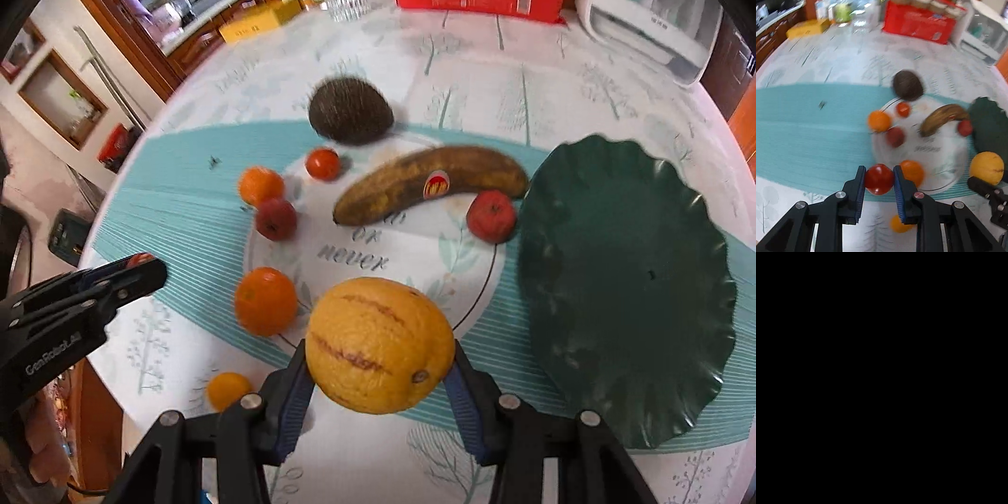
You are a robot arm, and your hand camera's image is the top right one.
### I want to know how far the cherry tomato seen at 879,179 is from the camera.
11.0cm

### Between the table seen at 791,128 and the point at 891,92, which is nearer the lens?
The table seen at 791,128

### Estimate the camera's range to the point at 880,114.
20.6cm

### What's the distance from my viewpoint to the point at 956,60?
41.0cm

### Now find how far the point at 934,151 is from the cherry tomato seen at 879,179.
15.2cm

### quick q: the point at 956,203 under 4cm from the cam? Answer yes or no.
No

